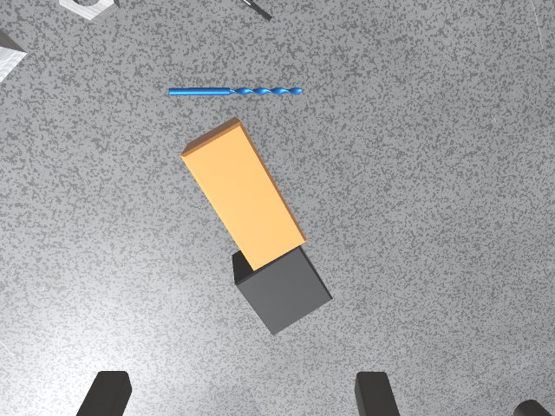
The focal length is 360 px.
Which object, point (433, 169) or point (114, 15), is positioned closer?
point (114, 15)

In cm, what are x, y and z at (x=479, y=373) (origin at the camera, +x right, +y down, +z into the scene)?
(13.1, 10.7, 23.7)

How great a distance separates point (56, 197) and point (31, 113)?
0.037 m

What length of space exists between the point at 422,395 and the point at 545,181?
150mm

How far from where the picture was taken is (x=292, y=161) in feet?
0.581

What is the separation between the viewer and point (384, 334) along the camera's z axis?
0.216 meters

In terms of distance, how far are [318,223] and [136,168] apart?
92 mm

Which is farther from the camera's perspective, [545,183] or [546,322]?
[546,322]

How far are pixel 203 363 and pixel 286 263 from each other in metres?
0.089

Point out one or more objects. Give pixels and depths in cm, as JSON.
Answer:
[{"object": "bolt", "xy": [257, 9], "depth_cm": 15.1}, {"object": "block", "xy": [281, 288], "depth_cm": 15.9}]

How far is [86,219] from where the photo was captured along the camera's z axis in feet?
0.555

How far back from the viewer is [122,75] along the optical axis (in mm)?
155

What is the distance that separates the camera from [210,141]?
0.130 meters

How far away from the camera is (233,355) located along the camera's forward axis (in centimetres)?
20.3

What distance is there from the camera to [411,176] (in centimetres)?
18.9

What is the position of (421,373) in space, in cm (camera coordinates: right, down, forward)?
(9.1, 10.4, 22.9)

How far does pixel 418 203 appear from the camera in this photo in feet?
0.638
